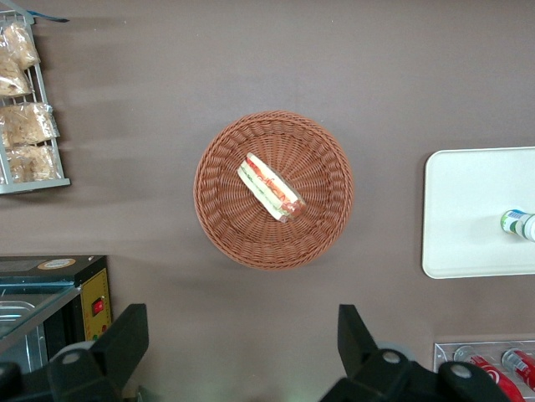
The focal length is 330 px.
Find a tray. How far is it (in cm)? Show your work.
Location: (468, 209)
Edge pixels: (478, 149), (478, 276)
Size in pixels = 276 - 149 = 127 px
Physical size ≈ 26.1 cm
Distance = focal length × physical size / size in pixels = 330 × 26.1 / 127 = 67.8 cm
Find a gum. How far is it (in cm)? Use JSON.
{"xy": [518, 224], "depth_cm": 60.9}
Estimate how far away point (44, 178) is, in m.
0.578
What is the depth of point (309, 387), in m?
0.695
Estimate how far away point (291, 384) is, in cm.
69.2
